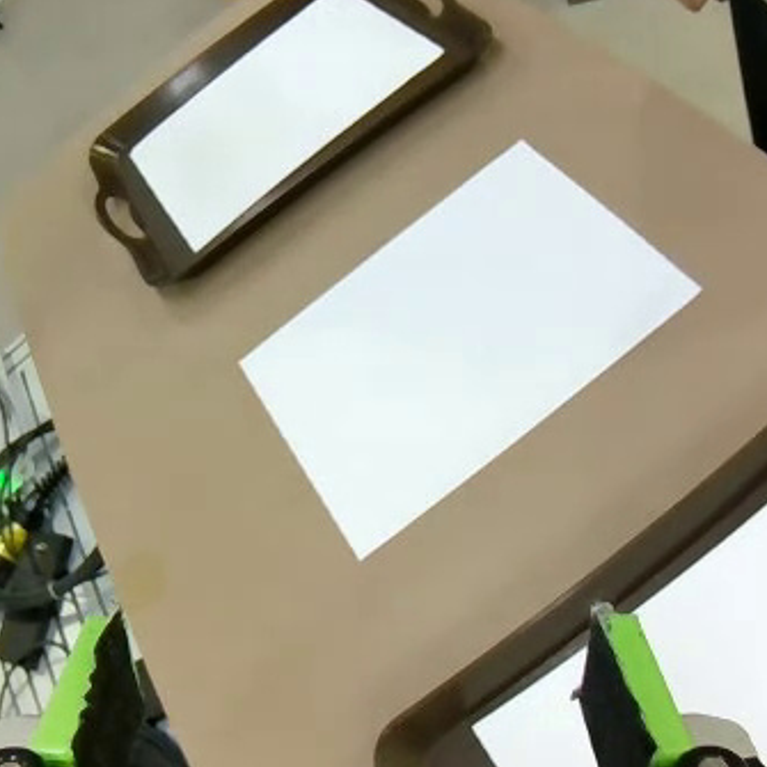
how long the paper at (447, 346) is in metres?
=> 0.292m.
